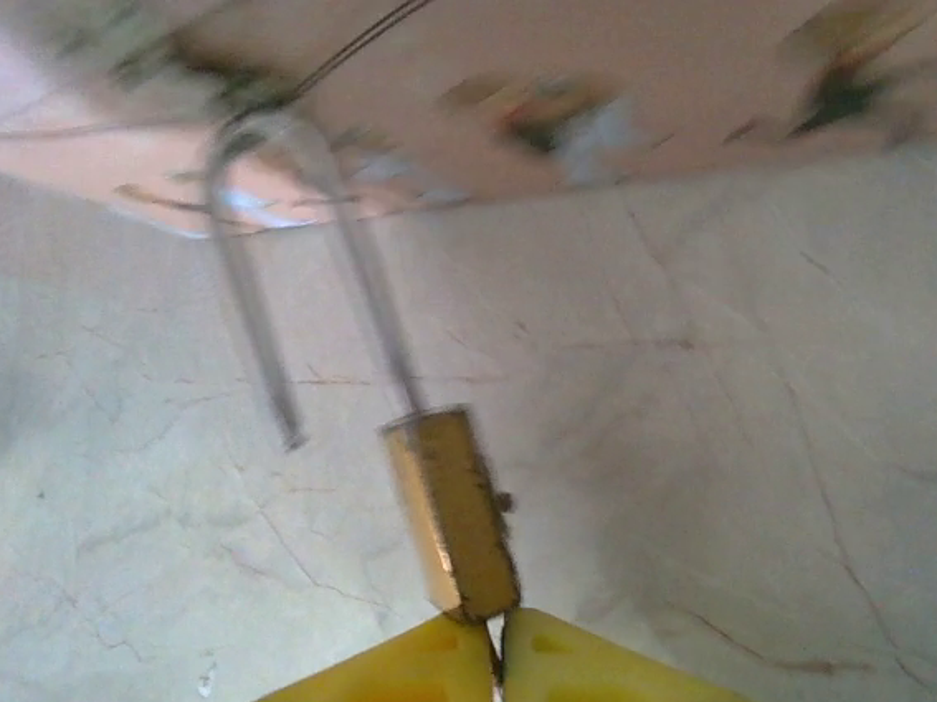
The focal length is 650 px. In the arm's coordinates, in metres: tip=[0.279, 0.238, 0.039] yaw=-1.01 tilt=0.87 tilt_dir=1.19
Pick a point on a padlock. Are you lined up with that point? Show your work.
Padlock: at (450, 514)
Where the gripper would land if lowered vertically: (590, 621)
Error right in the image: about 0.004 m
Error up in the image: about 0.018 m
Image right, in the arm's axes = (cos(yaw), sin(yaw)) = (cos(-1.01), sin(-1.01)) = (0.532, -0.847)
Image up, in the arm's axes = (-sin(yaw), cos(yaw)) = (0.847, 0.532)
Move = error right * image right + error up * image up = 0.004 * (0.532, -0.847) + 0.018 * (0.847, 0.532) = (0.017, 0.006) m
New position = tip + move = (0.279, 0.238) + (0.017, 0.006) = (0.296, 0.244) m
Distance to move = sqrt(0.017^2 + 0.006^2) = 0.018 m
Lined up (within 0.02 m)? 0.018 < 0.02, so yes
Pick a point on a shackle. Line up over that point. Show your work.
Shackle: at (375, 304)
Where the gripper would land if lowered vertically: (590, 621)
Error right in the image: about -0.054 m
Error up in the image: about 0.070 m
Image right, in the arm's axes = (cos(yaw), sin(yaw)) = (cos(-1.01), sin(-1.01)) = (0.532, -0.847)
Image up, in the arm's axes = (-sin(yaw), cos(yaw)) = (0.847, 0.532)
Move = error right * image right + error up * image up = -0.054 * (0.532, -0.847) + 0.070 * (0.847, 0.532) = (0.031, 0.083) m
New position = tip + move = (0.279, 0.238) + (0.031, 0.083) = (0.310, 0.321) m
Distance to move = sqrt(0.031^2 + 0.083^2) = 0.089 m
Lined up already (within 0.02 m)? 0.089 >= 0.02, so no
